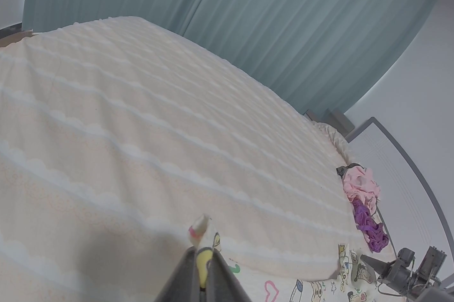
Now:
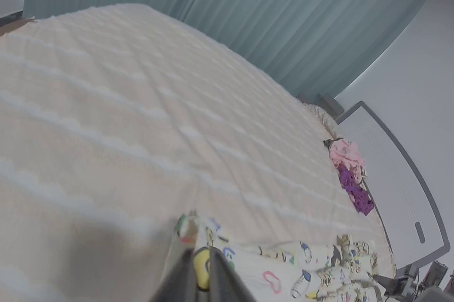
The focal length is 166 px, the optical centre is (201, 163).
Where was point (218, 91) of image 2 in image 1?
[213, 133]
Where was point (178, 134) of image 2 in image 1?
[140, 238]
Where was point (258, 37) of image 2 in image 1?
[264, 51]
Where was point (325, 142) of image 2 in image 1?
[338, 170]
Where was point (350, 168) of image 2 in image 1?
[365, 201]
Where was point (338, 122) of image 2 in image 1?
[349, 140]
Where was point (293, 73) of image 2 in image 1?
[301, 89]
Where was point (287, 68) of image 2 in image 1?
[295, 84]
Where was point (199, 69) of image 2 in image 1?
[192, 100]
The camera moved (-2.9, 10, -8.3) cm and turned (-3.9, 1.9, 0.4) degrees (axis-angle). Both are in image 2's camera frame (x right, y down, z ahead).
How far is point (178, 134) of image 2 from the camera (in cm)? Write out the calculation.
Same point in image 1: (140, 238)
Lens distortion: too large to triangulate
Estimated depth ~ 22.7 cm
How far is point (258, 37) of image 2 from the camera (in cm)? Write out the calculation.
Same point in image 1: (264, 51)
Lens distortion: too large to triangulate
Estimated depth ~ 110.1 cm
